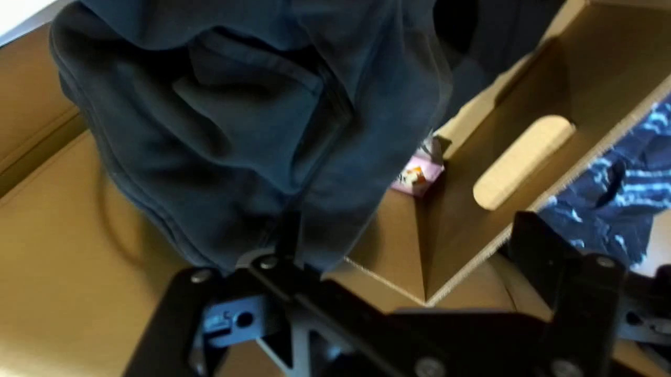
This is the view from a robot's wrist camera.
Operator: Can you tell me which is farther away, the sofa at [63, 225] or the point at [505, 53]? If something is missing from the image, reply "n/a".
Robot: The point at [505, 53] is further.
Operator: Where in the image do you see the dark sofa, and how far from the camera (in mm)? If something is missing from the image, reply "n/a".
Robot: n/a
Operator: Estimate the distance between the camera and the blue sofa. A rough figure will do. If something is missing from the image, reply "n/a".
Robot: n/a
